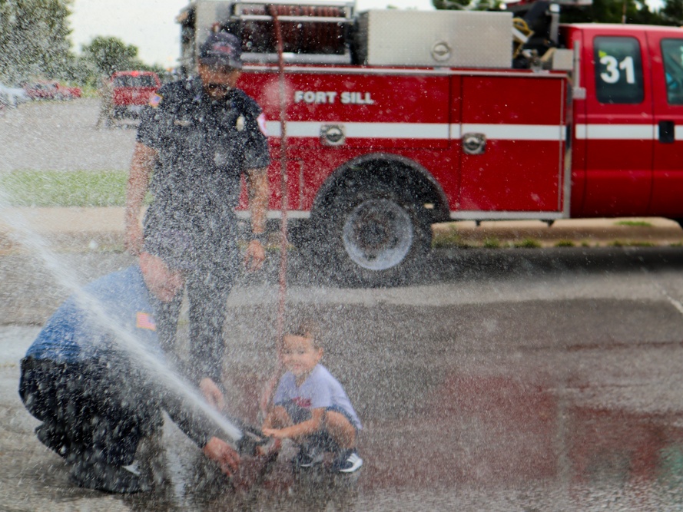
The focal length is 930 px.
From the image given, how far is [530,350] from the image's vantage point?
5.99 metres

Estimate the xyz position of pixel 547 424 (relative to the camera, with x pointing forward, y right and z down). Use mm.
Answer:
(4622, 1025, 841)

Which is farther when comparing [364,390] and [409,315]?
[409,315]

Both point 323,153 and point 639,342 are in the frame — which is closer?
point 639,342

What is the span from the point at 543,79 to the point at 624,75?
0.87 meters

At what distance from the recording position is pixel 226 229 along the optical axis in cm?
428

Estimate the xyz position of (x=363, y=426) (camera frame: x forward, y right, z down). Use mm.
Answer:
(4516, 108, 830)

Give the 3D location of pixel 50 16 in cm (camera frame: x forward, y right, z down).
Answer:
(911, -286, -235)

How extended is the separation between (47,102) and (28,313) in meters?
6.46

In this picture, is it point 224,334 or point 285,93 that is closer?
point 224,334

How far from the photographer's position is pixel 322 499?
366 cm

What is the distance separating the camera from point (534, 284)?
816 cm

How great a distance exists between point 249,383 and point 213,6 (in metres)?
3.71

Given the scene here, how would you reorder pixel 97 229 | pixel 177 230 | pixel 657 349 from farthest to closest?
pixel 97 229, pixel 657 349, pixel 177 230

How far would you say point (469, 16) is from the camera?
792cm

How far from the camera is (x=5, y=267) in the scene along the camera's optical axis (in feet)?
27.5

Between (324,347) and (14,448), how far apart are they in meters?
2.30

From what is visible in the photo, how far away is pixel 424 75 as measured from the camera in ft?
25.7

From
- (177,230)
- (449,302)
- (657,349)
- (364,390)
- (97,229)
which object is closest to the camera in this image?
(177,230)

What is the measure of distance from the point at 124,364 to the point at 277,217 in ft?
14.2

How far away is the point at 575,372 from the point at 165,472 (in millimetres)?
2705

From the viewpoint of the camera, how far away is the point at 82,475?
144 inches

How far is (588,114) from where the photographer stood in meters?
8.22
